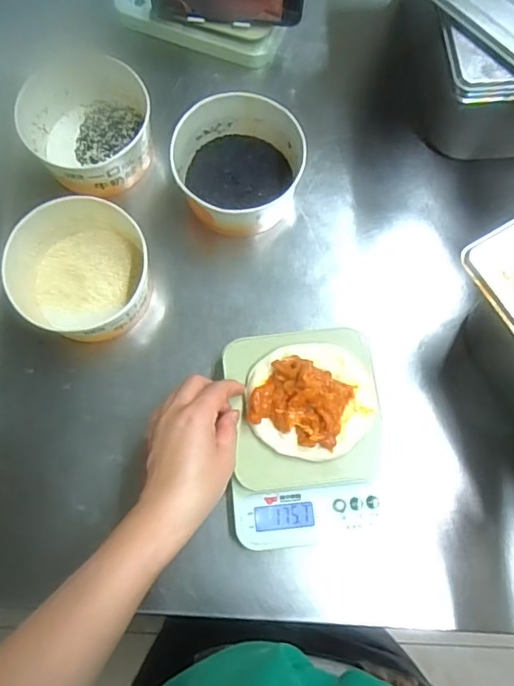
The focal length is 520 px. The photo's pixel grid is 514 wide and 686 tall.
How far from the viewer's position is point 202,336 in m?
0.53

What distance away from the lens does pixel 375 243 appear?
1.782 feet

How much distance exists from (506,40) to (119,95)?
0.39 meters

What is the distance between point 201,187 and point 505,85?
0.29 m

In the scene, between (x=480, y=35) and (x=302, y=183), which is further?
(x=302, y=183)

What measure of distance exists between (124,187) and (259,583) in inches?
16.50

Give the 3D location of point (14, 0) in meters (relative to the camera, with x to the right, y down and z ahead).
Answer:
(-0.263, -0.369, 0.565)

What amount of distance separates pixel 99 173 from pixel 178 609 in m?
0.42

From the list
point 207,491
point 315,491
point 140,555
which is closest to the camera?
point 140,555

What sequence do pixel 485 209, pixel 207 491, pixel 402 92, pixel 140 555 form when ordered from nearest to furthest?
pixel 140 555, pixel 207 491, pixel 485 209, pixel 402 92

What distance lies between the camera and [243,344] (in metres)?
0.49

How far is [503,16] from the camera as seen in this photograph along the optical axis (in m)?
0.43

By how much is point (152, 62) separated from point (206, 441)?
443mm

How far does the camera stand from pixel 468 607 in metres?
0.46

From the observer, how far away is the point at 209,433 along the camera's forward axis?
1.318 ft

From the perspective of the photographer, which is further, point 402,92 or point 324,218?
point 402,92

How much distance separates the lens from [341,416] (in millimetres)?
456

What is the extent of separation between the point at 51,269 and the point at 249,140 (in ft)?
0.82

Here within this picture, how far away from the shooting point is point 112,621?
13.33 inches

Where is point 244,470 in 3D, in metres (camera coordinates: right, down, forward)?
(-0.012, 0.114, 0.468)

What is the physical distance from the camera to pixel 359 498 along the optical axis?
1.544 feet

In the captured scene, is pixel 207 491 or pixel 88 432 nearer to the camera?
pixel 207 491

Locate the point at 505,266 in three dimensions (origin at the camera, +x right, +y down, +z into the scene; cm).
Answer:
(18.3, -5.6, 38.4)
